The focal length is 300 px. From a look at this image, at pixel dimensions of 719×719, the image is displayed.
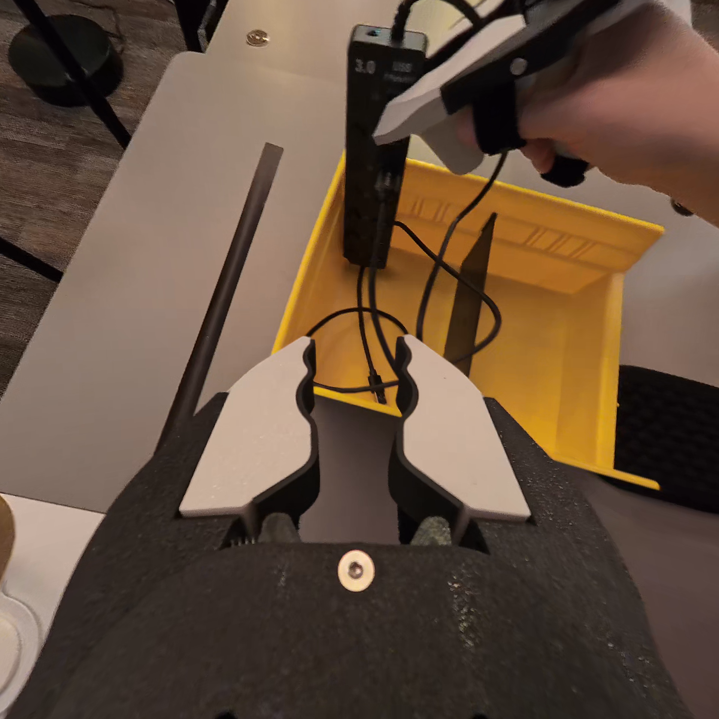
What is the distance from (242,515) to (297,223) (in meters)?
0.351

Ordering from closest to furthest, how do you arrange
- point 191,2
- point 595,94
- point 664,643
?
point 595,94 → point 664,643 → point 191,2

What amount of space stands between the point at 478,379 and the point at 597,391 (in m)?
0.102

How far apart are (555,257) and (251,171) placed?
14.00 inches

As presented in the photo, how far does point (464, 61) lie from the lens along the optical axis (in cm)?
15.3

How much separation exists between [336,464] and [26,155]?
1.751 meters

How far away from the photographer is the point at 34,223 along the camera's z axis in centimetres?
108.9

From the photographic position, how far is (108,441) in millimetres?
283

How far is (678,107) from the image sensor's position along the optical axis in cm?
14.2

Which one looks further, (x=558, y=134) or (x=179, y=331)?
(x=179, y=331)

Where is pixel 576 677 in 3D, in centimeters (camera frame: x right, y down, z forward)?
(2.8, 4.1, 3.9)

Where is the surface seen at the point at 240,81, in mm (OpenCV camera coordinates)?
(-156, -365, 396)

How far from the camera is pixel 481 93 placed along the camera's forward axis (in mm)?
152

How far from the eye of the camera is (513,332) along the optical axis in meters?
0.333

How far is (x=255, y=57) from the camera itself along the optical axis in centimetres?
44.7

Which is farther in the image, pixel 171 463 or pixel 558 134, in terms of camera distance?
pixel 558 134

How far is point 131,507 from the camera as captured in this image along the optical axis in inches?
2.42
